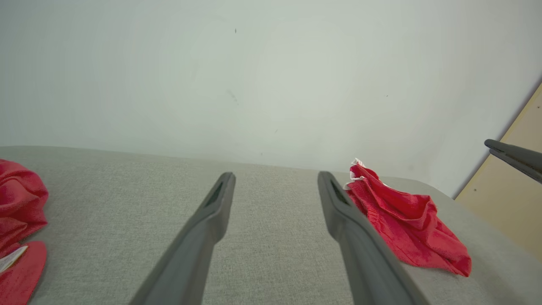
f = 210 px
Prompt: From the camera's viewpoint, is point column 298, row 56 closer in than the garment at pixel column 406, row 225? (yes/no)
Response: No.

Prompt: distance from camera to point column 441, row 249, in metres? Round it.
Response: Around 0.26 metres.

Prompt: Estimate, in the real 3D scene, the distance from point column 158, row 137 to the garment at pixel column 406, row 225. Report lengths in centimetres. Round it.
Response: Around 61 centimetres.

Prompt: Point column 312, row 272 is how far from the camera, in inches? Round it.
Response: Around 8 inches.

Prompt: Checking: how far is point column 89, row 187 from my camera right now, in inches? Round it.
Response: Around 10 inches.

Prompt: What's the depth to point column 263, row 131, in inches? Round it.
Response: Around 27 inches.

